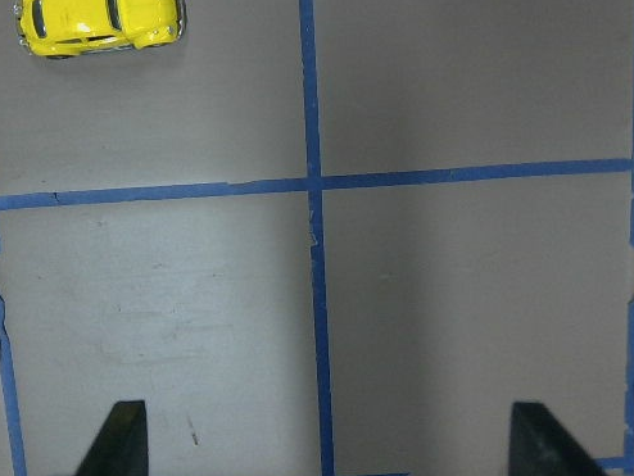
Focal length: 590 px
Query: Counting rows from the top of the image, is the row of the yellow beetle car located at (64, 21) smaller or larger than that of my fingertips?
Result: The row number is smaller for the yellow beetle car located at (64, 21).
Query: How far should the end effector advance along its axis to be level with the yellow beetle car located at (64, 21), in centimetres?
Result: Still 25 centimetres.
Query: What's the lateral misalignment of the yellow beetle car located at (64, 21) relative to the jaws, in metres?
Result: Roughly 0.15 metres to the left.
